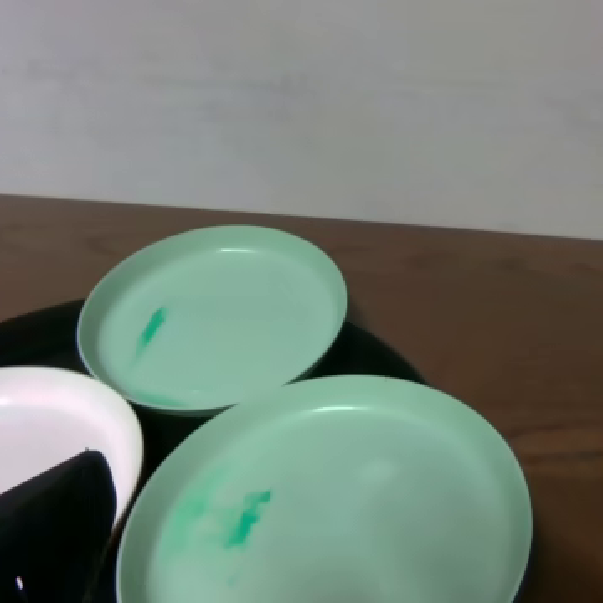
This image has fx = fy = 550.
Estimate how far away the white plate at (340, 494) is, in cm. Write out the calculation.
Physical size ≈ 18.5 cm
Edge pixels: (144, 489), (526, 489)
Size in the image = 526 − 144 = 382 px
Depth = focal length × physical size ÷ size in the image = 550 × 18.5 ÷ 382 = 26.6 cm
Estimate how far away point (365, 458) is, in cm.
29.8
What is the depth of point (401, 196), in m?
0.598
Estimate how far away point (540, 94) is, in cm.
53.6
